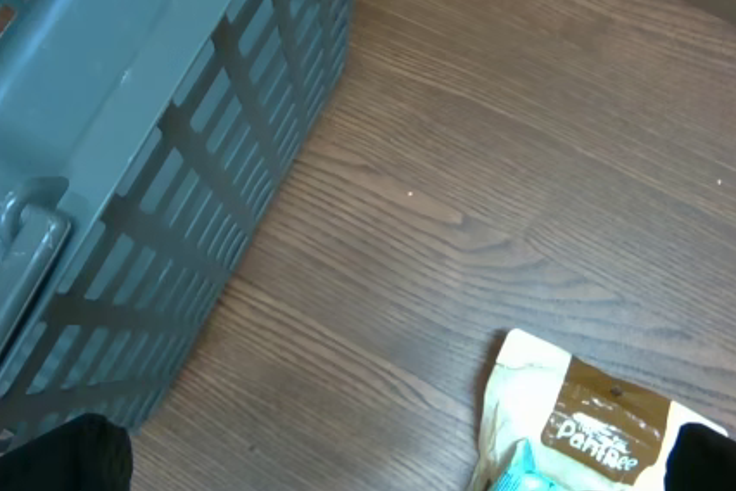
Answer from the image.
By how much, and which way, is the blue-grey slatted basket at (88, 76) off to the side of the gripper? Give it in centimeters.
Left 22.9 centimeters.
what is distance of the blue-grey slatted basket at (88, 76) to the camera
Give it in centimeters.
Approximately 42.1 centimeters.
